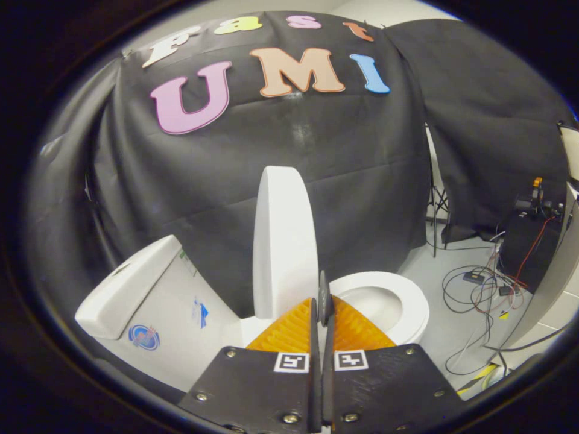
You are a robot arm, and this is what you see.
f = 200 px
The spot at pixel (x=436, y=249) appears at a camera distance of 993 mm.
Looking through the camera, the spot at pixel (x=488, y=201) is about 766 mm away.
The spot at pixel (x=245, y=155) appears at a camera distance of 645 mm.
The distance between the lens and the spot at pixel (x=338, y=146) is 700 mm.
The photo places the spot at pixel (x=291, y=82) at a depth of 595 mm.
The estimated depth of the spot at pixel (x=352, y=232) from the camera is 776 mm.
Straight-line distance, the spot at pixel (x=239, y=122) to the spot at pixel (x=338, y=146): 384 mm.
